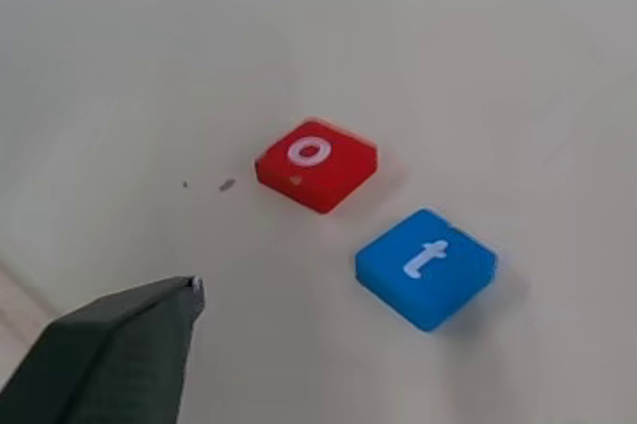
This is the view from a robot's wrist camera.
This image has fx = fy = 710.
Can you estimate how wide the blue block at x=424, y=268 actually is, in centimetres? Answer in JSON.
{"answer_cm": 3.4}

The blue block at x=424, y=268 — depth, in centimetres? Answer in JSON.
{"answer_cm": 20.6}

